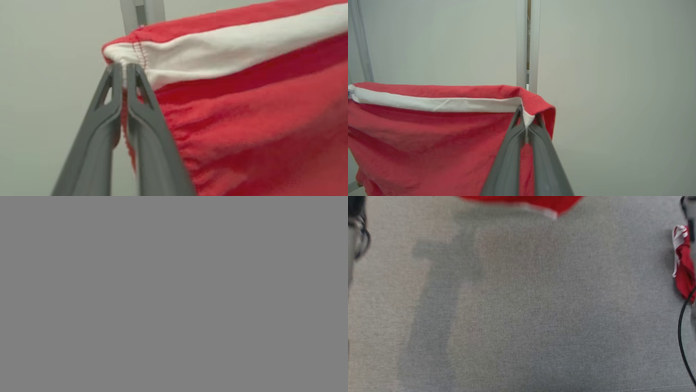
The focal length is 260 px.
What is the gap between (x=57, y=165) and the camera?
0.499m

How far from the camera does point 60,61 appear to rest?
1.462 feet

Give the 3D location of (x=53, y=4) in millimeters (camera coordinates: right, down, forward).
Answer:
(-213, -167, 410)

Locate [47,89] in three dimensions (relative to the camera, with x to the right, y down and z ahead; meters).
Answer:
(-0.235, -0.012, 0.448)

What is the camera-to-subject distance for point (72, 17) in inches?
17.05

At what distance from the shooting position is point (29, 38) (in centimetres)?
40.8

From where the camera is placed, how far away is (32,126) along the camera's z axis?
1.495ft

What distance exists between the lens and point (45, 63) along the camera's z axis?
0.433 metres

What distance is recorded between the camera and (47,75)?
0.442 metres

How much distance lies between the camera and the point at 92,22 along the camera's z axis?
45.4cm

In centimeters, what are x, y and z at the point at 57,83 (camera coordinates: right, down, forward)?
(-21.8, -2.5, 45.4)

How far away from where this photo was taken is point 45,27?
1.362ft
